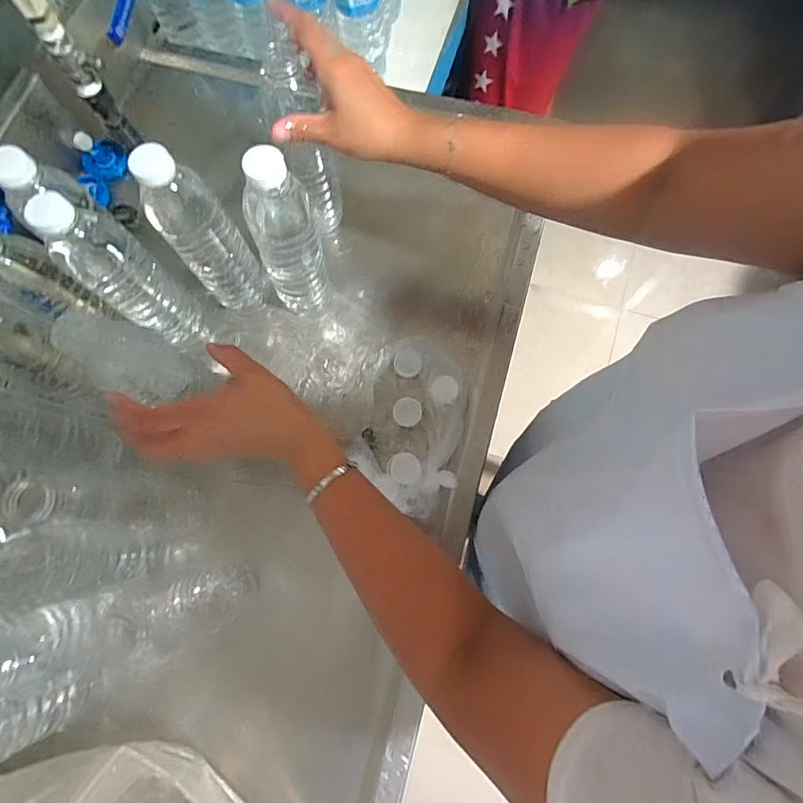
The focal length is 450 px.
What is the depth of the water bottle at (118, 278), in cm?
43.3
